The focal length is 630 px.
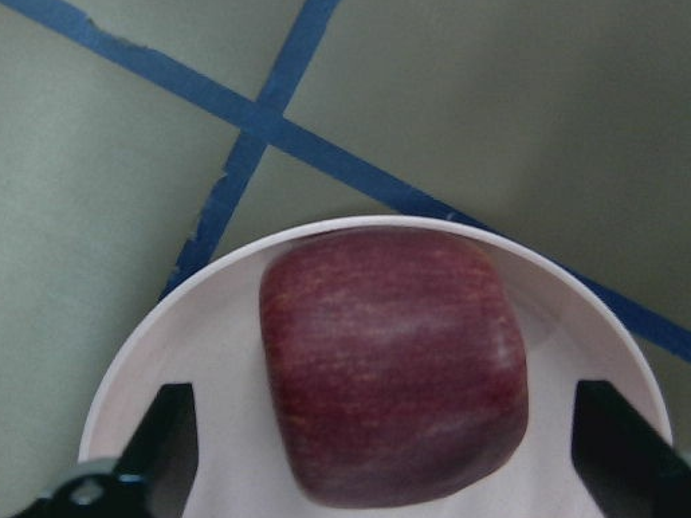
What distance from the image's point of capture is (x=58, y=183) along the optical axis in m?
0.206

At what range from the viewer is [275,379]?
150mm

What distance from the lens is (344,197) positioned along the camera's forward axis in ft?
0.685

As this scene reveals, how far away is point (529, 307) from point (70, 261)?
0.154 metres

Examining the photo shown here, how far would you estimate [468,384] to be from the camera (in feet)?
0.475

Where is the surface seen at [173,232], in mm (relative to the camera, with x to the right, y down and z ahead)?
(-58, -9, 211)

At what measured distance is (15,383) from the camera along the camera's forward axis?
0.223 meters

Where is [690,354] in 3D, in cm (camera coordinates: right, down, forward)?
(12.3, 3.4, 22.5)

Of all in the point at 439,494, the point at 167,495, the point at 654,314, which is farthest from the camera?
the point at 654,314

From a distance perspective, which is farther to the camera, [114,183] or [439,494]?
[114,183]

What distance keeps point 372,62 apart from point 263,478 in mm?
150

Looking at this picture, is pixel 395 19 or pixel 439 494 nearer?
pixel 439 494

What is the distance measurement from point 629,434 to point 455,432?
0.129ft

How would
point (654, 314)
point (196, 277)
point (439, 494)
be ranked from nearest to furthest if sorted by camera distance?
1. point (439, 494)
2. point (196, 277)
3. point (654, 314)

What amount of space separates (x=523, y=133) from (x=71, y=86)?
14.6cm

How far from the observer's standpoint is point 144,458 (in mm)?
113

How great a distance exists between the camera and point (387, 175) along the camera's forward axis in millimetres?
207

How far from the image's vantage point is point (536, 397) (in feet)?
0.724

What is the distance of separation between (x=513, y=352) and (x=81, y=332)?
14.9 centimetres

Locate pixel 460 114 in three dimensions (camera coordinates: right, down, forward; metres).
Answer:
(0.037, -0.047, 0.203)

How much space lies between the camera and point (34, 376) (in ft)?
0.730

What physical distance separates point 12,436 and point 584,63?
237 millimetres

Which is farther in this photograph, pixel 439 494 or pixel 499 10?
pixel 499 10
